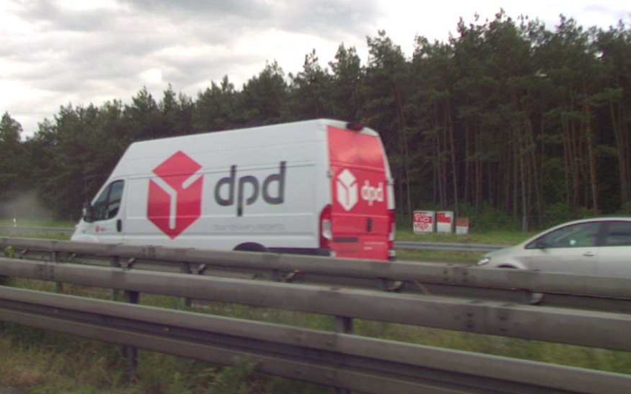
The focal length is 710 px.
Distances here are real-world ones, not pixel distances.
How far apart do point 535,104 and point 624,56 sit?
5.91 meters

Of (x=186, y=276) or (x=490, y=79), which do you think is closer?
(x=186, y=276)

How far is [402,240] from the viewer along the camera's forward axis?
9.32 metres

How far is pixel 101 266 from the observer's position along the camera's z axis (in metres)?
9.77

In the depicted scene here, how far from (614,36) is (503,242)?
44360mm

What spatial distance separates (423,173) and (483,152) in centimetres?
77

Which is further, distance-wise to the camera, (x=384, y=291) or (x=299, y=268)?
(x=299, y=268)

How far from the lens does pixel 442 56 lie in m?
48.1

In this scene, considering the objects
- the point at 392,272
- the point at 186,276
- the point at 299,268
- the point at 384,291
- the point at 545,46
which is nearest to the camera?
the point at 392,272

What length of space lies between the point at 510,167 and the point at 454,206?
773 mm

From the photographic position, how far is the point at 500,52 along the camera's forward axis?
168 ft

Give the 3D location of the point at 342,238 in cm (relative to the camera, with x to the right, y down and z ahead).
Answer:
(34, 54, 978)

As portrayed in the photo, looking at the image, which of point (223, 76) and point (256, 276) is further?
point (223, 76)

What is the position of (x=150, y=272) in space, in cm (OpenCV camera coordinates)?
(-215, 96, 910)

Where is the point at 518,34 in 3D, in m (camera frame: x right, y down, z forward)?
(12.98, -10.27, 48.59)

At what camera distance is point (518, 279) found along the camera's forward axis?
625 centimetres

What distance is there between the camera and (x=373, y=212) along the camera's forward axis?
955 cm

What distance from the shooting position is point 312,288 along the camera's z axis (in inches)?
311

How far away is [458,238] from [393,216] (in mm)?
865

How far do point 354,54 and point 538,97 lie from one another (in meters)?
13.4

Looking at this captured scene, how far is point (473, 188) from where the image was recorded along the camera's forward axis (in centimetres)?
887

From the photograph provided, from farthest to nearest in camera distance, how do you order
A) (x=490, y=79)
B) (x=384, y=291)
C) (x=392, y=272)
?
(x=490, y=79)
(x=384, y=291)
(x=392, y=272)

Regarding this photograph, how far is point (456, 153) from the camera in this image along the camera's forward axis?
9.05 metres
